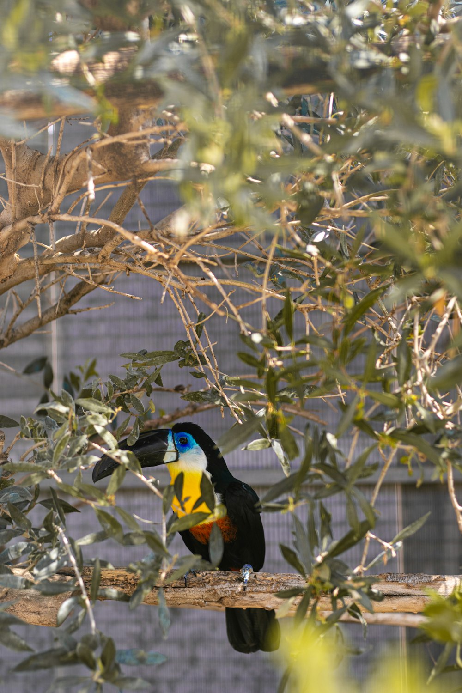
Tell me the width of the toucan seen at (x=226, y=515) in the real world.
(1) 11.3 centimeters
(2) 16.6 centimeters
1
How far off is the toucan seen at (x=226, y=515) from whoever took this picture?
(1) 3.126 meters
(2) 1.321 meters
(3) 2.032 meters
2
